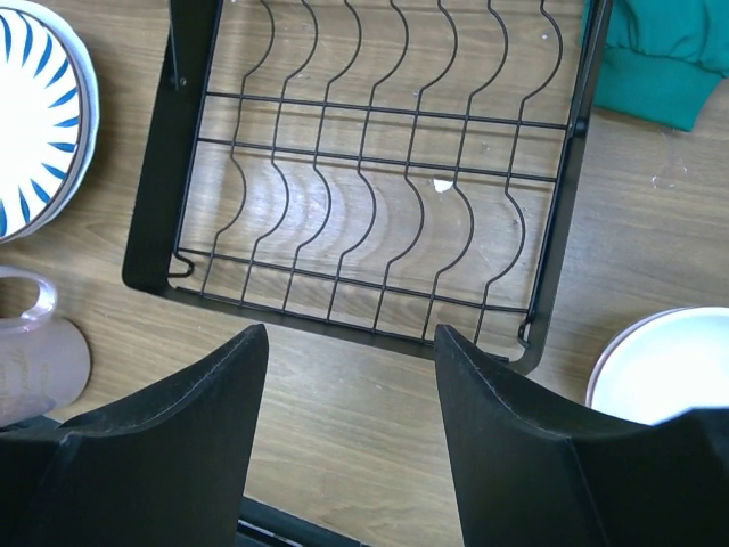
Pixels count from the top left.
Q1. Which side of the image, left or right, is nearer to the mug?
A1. left

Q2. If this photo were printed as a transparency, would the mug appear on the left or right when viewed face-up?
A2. left

